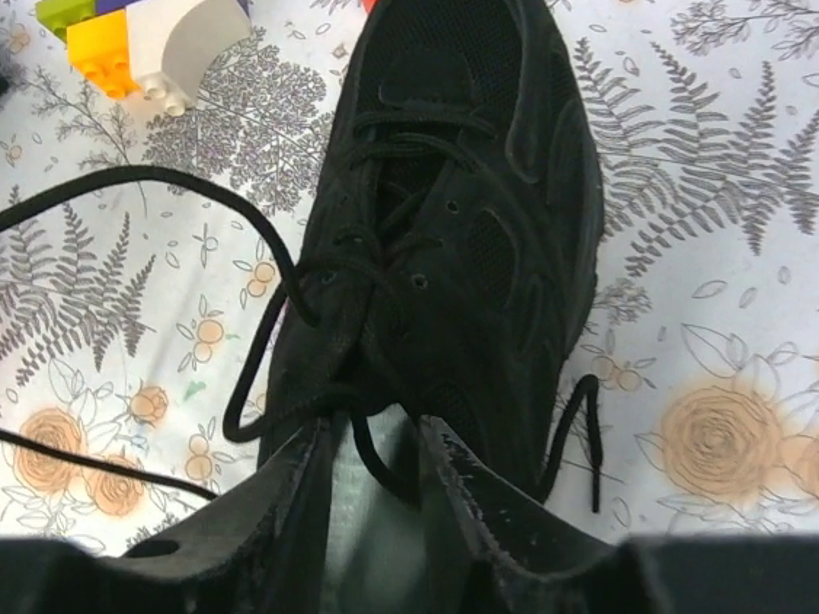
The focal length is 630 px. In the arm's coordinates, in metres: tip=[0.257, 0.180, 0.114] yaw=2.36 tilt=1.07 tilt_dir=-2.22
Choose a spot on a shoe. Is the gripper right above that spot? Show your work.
Shoe: pixel (432, 329)
Spot straight below the gripper: (379, 430)
Gap right in the image ≈ 0.012 m
Gap up in the image ≈ 0.026 m
Image right, in the arm's axes = (cos(yaw), sin(yaw)) = (cos(2.36), sin(2.36)) = (-0.710, 0.704)
Image up, in the arm's axes = (-sin(yaw), cos(yaw)) = (-0.704, -0.710)
Move = gap right × image right + gap up × image up = 0.012 × (-0.710, 0.704) + 0.026 × (-0.704, -0.710) = (-0.027, -0.010) m
New position = tip + move = (0.257, 0.180) + (-0.027, -0.010) = (0.230, 0.170) m
Length of the move = √((-0.027)² + (-0.010)²) = 0.029 m
Lined up (within 0.02 m)? 0.029 ≥ 0.02, so no
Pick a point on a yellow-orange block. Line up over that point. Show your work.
Yellow-orange block: pixel (99, 57)
Spot straight below the gripper: (379, 430)
Gap right in the image ≈ -0.149 m
Gap up in the image ≈ 0.177 m
Image right, in the arm's axes = (cos(yaw), sin(yaw)) = (cos(2.36), sin(2.36)) = (-0.710, 0.704)
Image up, in the arm's axes = (-sin(yaw), cos(yaw)) = (-0.704, -0.710)
Move = gap right × image right + gap up × image up = -0.149 × (-0.710, 0.704) + 0.177 × (-0.704, -0.710) = (-0.019, -0.231) m
New position = tip + move = (0.257, 0.180) + (-0.019, -0.231) = (0.238, -0.051) m
Length of the move = √((-0.019)² + (-0.231)²) = 0.232 m
Already lined up (within 0.02 m)? 0.232 ≥ 0.02, so no
